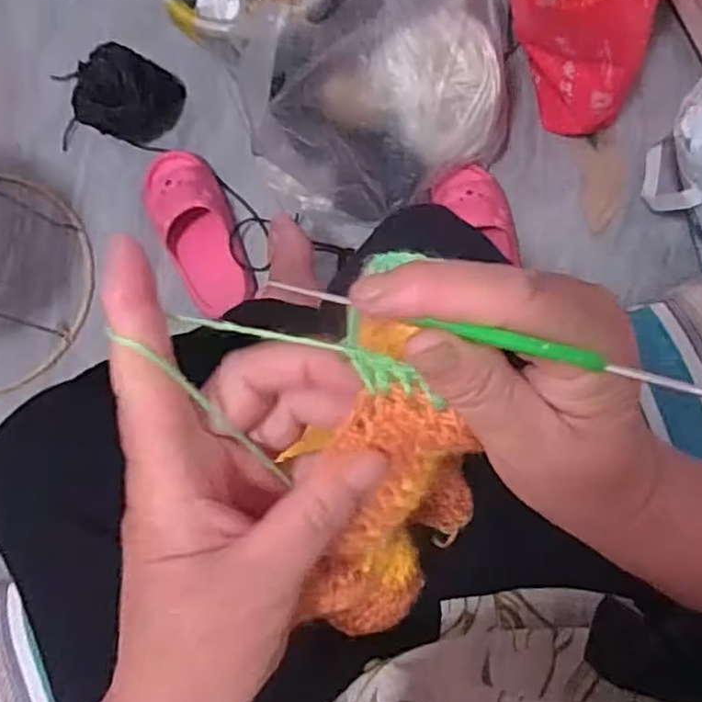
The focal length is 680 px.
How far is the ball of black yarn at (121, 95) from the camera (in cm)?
107.5
